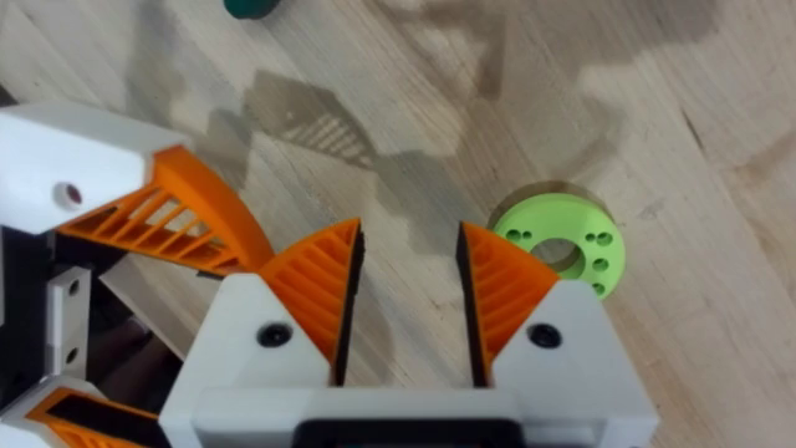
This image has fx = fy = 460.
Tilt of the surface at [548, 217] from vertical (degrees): 88 deg
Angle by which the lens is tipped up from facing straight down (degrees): 25 deg
